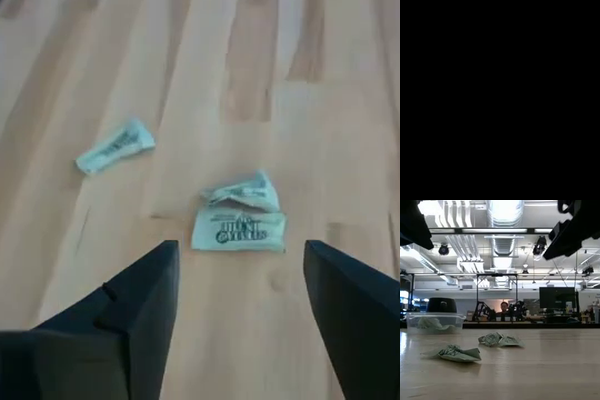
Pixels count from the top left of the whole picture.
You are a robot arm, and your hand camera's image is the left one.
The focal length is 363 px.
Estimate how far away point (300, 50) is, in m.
0.325
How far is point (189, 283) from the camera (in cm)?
23.2
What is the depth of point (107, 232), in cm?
24.7
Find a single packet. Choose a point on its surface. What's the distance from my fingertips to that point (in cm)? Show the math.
Where the fingertips would meet: pixel (250, 259), depth ≈ 10.9 cm
Single packet: pixel (116, 147), depth ≈ 27.3 cm
Forward = object depth - fingertip depth = 27.3 - 10.9 = 16.4 cm
Right of the fingertips ≈ -8.6 cm
Down from the fingertips ≈ -5.7 cm
Total distance = √(forward² + right² + down²) = √(16.4² + (-8.6)² + (-5.7)²) = 19.4 cm
